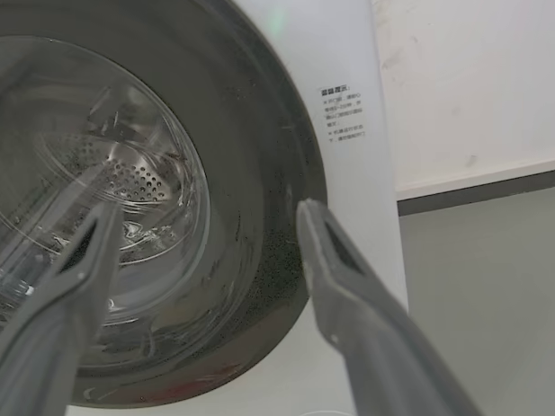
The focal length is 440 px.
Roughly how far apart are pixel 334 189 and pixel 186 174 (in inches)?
5.57

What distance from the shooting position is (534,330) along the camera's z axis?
29.73 inches

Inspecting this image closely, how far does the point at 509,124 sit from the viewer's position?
98.3cm

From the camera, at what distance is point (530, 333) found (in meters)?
0.75

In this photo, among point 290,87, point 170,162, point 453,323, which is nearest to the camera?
point 290,87

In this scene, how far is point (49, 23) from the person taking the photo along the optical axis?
319 mm

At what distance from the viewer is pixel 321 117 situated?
1.164ft

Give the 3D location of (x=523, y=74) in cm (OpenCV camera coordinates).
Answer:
(46.9, -26.0, 93.3)

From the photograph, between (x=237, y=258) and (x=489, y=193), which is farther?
(x=489, y=193)

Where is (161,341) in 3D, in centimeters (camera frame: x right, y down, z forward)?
(-12.5, 14.4, 47.2)

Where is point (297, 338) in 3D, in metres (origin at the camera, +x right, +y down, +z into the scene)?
(0.019, 0.138, 0.486)

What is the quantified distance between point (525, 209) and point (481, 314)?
1.095 feet

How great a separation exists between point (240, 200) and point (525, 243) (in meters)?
0.75

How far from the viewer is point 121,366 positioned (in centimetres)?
48.6

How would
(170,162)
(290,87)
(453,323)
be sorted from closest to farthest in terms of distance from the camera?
1. (290,87)
2. (170,162)
3. (453,323)

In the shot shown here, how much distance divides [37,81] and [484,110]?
2.854 ft

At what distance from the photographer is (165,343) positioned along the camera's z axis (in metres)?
0.47

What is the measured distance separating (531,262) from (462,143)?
27.6 cm

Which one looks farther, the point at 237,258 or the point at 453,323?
the point at 453,323

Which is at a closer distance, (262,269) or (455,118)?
(262,269)

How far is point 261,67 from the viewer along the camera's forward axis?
0.980ft

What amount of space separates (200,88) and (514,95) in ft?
2.72

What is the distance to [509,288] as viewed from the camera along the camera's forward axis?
83.5 centimetres
